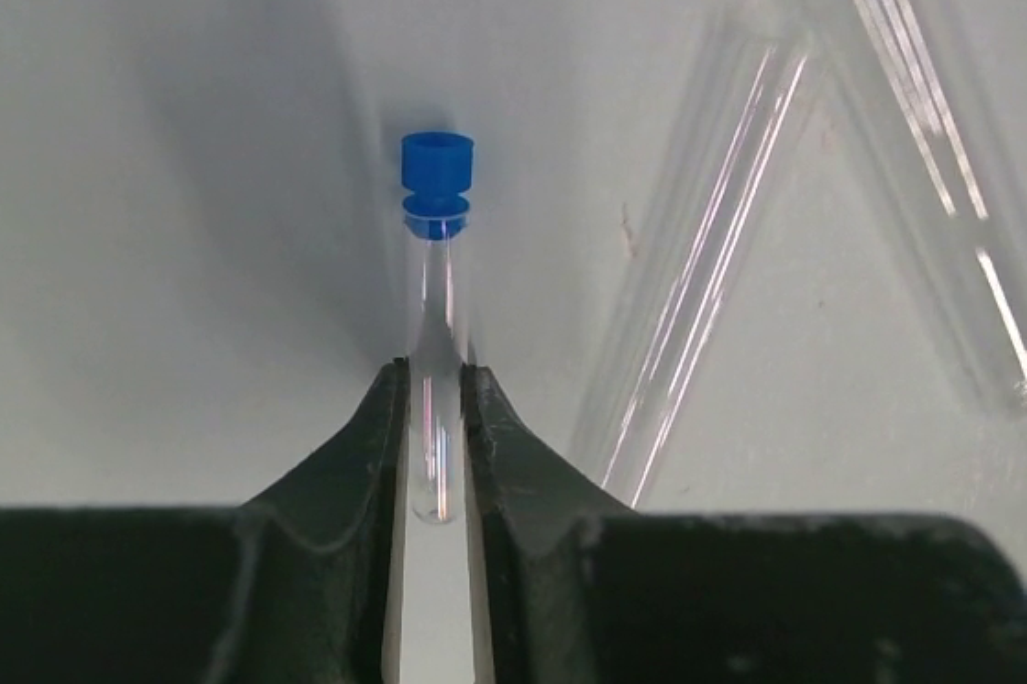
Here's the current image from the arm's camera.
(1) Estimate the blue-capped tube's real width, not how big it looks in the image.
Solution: ~0.5 in
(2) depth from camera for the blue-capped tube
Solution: ~4.9 in
